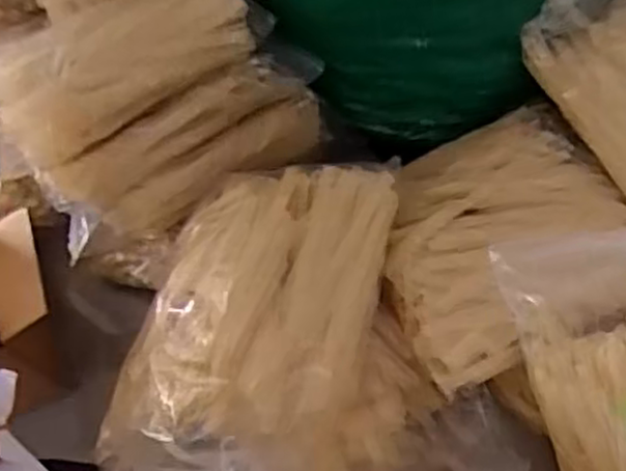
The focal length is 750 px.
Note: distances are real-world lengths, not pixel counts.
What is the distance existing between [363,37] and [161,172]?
0.347 meters

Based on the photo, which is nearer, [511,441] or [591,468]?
[591,468]

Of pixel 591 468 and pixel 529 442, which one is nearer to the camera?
pixel 591 468

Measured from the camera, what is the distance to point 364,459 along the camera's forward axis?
1.032m

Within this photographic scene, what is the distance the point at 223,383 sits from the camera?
3.036 feet

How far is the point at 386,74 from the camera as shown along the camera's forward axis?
110.0 cm

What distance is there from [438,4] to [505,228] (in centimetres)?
30.3

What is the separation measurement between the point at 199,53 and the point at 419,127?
353 millimetres

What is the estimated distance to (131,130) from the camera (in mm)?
1068

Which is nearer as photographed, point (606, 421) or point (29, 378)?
point (606, 421)

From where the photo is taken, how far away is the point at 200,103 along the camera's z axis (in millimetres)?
1086

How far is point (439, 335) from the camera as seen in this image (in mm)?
983

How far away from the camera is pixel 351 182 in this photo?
39.85 inches

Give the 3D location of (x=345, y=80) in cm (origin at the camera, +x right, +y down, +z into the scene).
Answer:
(5.0, -23.2, 112.9)

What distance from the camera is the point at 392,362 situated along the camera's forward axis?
105.8cm

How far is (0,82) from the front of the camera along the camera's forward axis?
41.63 inches

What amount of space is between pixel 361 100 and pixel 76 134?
412mm

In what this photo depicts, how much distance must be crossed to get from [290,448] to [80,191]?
1.551 feet

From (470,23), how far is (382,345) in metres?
0.460

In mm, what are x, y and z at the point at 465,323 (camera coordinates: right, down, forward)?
(202, 116, 971)

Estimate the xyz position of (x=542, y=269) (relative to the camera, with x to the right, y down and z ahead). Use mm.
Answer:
(300, 44, 951)

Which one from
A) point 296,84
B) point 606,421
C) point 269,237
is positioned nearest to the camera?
point 606,421

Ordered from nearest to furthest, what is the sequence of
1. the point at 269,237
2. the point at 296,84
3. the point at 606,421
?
1. the point at 606,421
2. the point at 269,237
3. the point at 296,84
